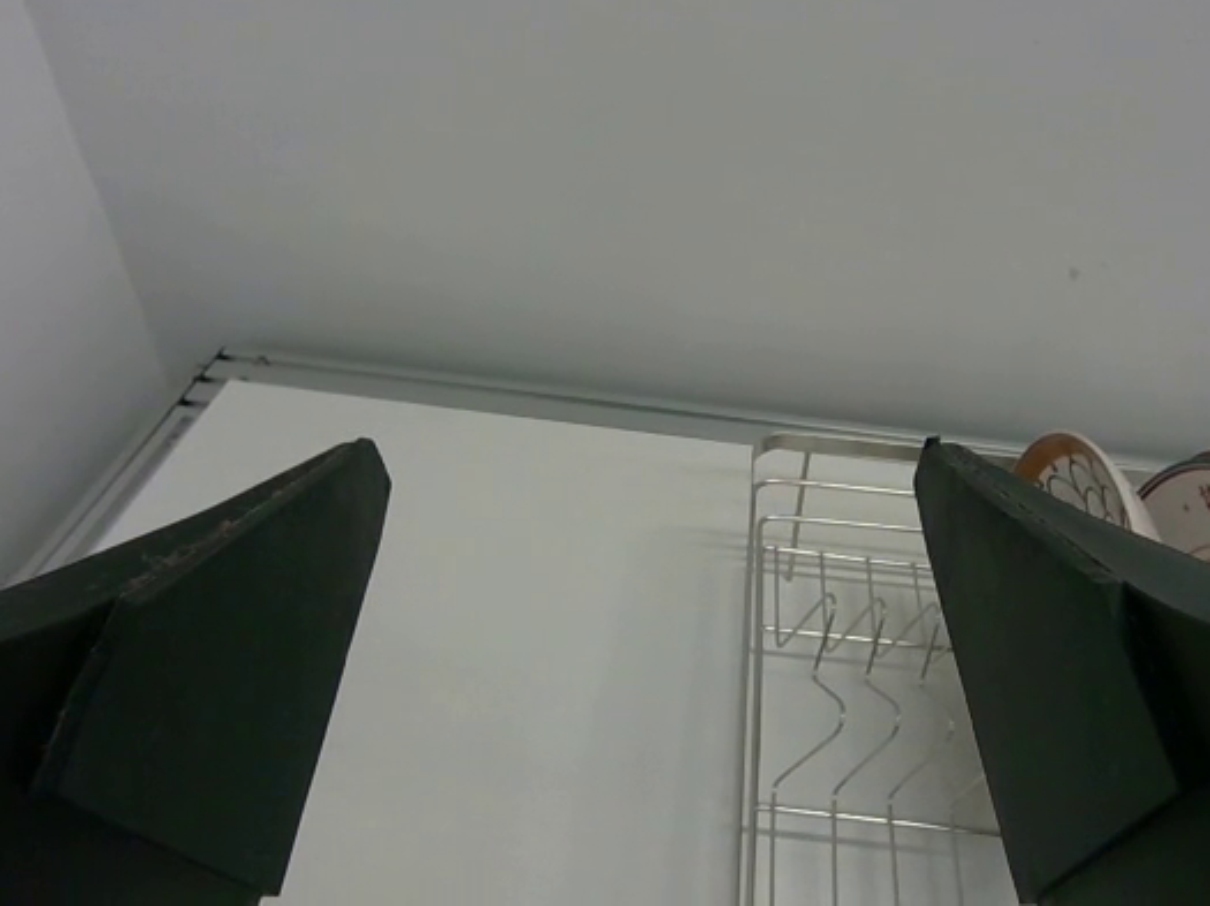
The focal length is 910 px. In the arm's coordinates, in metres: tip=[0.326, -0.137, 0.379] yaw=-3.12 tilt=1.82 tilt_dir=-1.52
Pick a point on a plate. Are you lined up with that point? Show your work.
Plate: at (1059, 462)
Spot straight below the gripper: below the picture
Gap right in the picture ≈ 0.222 m
Gap up in the picture ≈ 0.231 m
Picture right, in the arm's axes = (cos(yaw), sin(yaw)) = (cos(-3.12), sin(-3.12)) = (-1.000, -0.022)
Picture up, in the arm's axes = (-sin(yaw), cos(yaw)) = (0.022, -1.000)
Move = gap right × picture right + gap up × picture up = 0.222 × (-1.000, -0.022) + 0.231 × (0.022, -1.000) = (-0.217, -0.236) m
New position = tip + move = (0.326, -0.137) + (-0.217, -0.236) = (0.109, -0.373) m
Length of the move = √((-0.217)² + (-0.236)²) = 0.321 m
Lined up (within 0.02 m)? 0.321 ≥ 0.02, so no
